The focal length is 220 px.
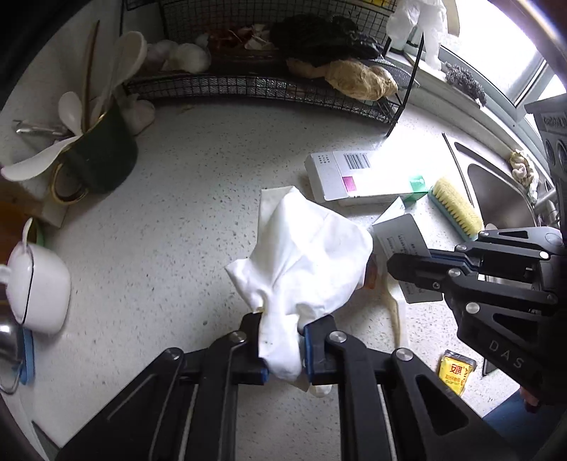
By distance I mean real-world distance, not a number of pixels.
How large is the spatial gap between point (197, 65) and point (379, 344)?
1.173 feet

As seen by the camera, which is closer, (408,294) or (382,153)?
(408,294)

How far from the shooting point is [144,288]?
0.157 metres

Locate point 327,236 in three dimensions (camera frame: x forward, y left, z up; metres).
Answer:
(0.102, -0.020, 0.000)

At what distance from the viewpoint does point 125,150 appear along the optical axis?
0.176 metres

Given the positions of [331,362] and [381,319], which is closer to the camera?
[331,362]

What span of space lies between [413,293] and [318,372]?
12.2 cm

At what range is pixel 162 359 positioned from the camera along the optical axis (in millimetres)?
59

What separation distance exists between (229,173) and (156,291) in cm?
13.2

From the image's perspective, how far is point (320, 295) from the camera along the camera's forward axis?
0.288 feet

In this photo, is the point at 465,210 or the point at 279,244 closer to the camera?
the point at 279,244

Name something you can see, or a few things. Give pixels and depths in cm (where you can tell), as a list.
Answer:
- white plastic spoon (393, 312): 17.3 cm
- small yellow packet (455, 371)
- grey-white packet (400, 238): 13.8 cm
- white lidded pot (39, 291)

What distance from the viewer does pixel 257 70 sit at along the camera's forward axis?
201mm

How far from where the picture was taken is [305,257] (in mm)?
93

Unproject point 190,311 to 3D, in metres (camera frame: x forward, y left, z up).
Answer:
(0.157, 0.078, -0.060)

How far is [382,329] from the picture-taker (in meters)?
0.167

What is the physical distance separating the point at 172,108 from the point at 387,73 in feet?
0.950

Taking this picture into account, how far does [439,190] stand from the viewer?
21.0 cm
